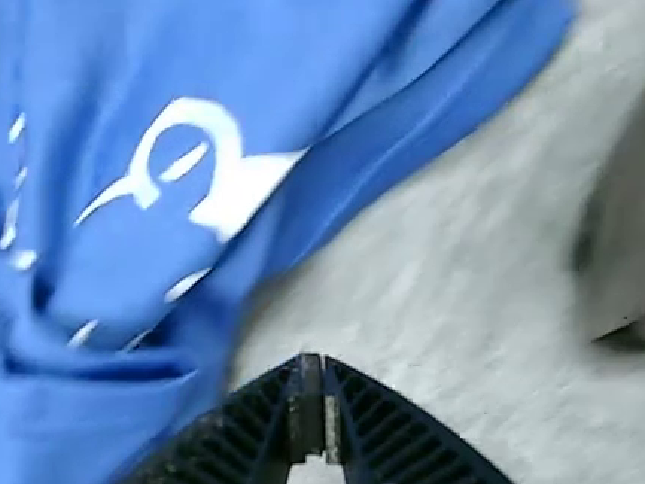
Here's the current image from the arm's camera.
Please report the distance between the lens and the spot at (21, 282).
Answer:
Approximately 17.7cm.
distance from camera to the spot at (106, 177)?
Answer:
Somewhere near 16.7cm.
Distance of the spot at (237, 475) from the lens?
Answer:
It's roughly 9.5cm from the lens.
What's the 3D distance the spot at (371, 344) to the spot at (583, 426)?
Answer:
Just about 7.4cm.
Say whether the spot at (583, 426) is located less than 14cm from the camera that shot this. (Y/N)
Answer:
N
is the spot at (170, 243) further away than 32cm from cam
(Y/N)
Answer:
N
